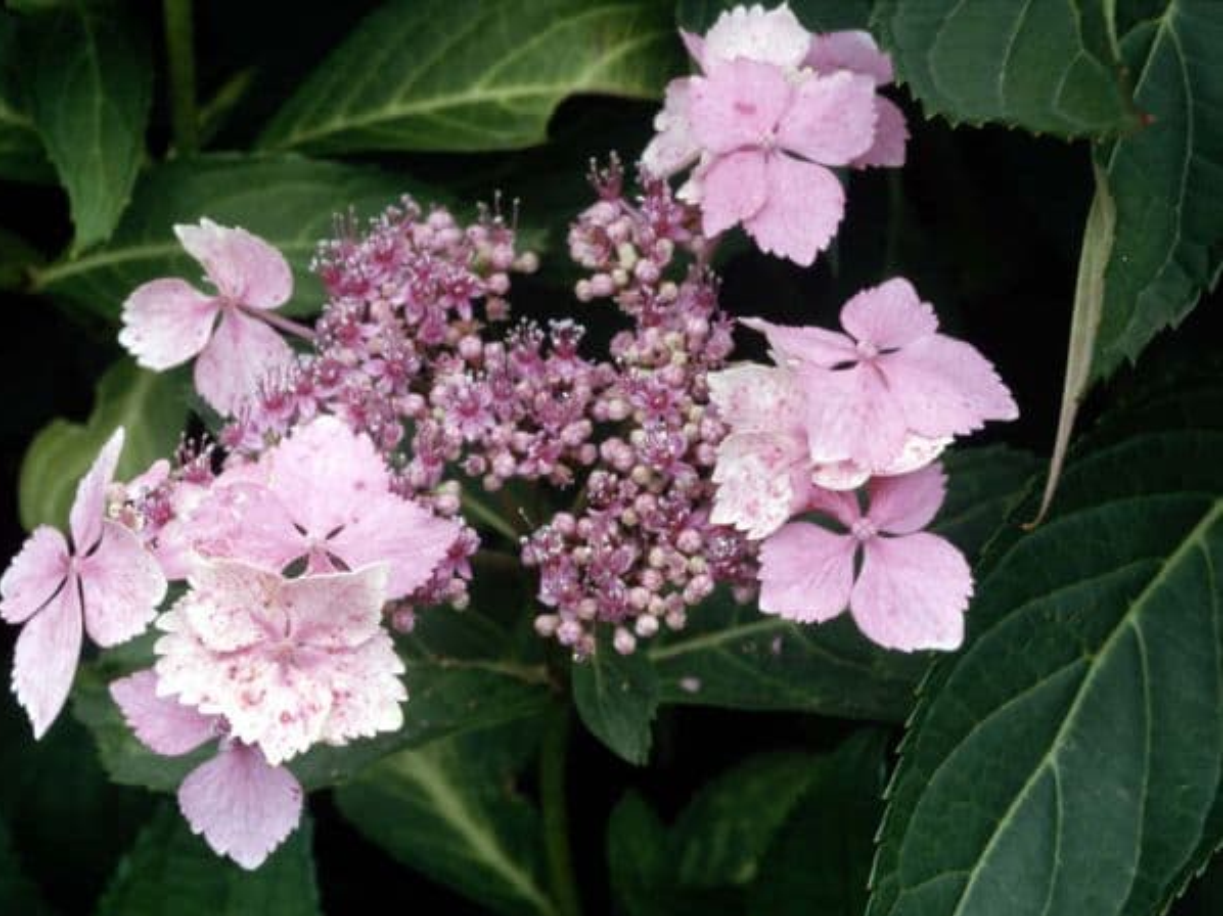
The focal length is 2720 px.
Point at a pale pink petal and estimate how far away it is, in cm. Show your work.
Position in the image: (48, 659)
Endpoints: (35, 737), (68, 583)
Span in the image = sqrt((68 - 35)^2 + (737 - 583)^2) = 157 px
Actual span ≈ 2.0 cm
Distance from the camera = focal length * actual span / span in the image = 2720 * 2.0 / 157 = 34.6 cm
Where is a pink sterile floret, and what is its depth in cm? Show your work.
Position in the image: (74, 593)
Endpoints: (33, 728), (123, 430)
Span in the image = sqrt((123 - 33)^2 + (728 - 430)^2) = 311 px
Actual span ≈ 3.9 cm
Distance from the camera = focal length * actual span / span in the image = 2720 * 3.9 / 311 = 34.1 cm
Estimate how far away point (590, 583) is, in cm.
35.3
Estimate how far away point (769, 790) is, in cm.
44.9
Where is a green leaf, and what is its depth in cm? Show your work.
Position in the image: (432, 708)
Endpoints: (97, 737), (547, 679)
Span in the image = sqrt((547 - 97)^2 + (737 - 679)^2) = 454 px
Actual span ≈ 6.6 cm
Distance from the camera = focal length * actual span / span in the image = 2720 * 6.6 / 454 = 39.5 cm
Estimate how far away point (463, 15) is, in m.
0.427
